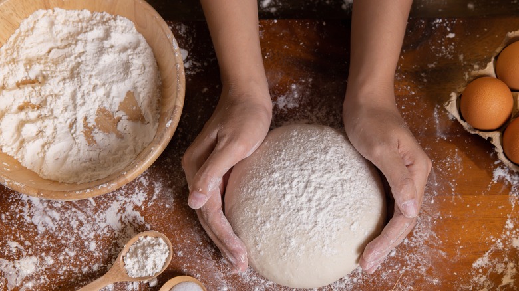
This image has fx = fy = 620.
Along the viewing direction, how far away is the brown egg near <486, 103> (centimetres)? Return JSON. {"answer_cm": 53.2}
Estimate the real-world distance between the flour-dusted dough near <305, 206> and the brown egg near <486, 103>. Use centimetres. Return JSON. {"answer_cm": 18.1}
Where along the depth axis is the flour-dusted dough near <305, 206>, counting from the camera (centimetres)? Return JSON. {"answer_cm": 50.2}
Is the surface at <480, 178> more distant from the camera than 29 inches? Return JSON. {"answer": false}
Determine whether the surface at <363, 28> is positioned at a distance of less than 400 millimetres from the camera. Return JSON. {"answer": false}
